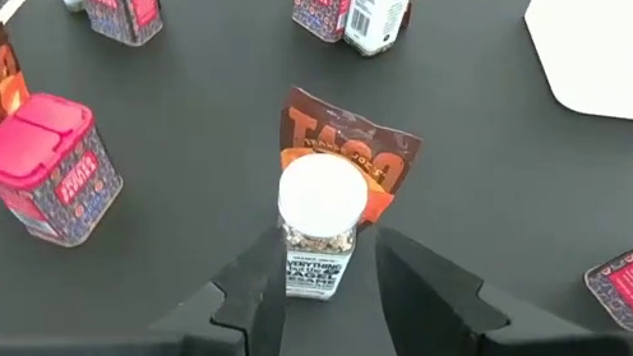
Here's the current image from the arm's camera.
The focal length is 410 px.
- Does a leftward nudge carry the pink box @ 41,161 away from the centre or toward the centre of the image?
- away from the centre
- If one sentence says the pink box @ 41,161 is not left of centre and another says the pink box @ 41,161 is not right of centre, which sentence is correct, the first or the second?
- the second
